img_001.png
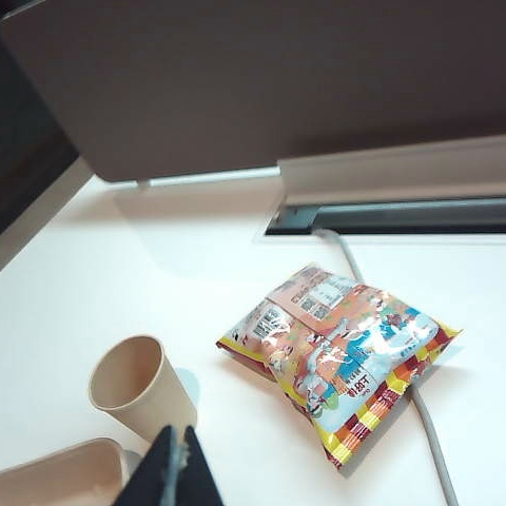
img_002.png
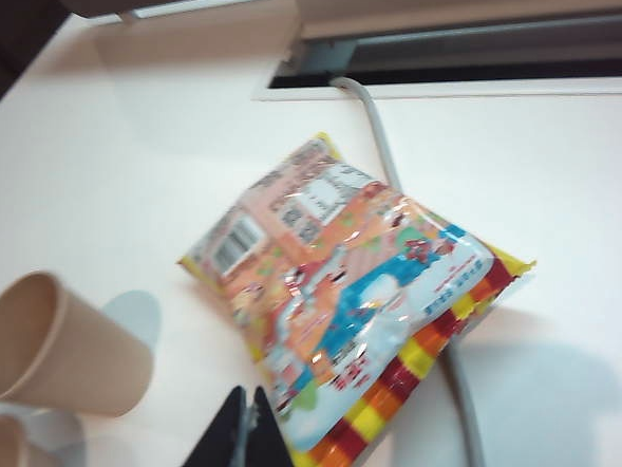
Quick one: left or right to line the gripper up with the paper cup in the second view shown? Left.
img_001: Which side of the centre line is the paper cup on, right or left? Left.
